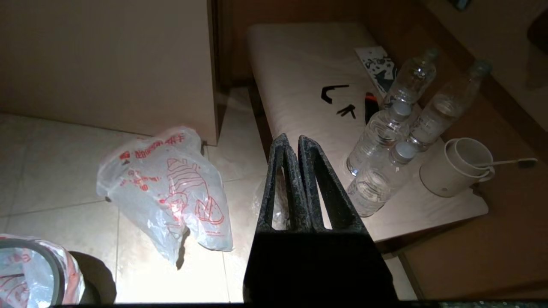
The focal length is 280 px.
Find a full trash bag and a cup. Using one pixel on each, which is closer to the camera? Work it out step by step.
Full trash bag: at (167, 188), depth ≈ 85.5 cm
Cup: at (457, 167), depth ≈ 52.3 cm
Depths: 52.3 < 85.5
Closer to the camera: cup
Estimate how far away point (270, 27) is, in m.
0.835
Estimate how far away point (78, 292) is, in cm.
55.7
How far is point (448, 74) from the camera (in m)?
0.649
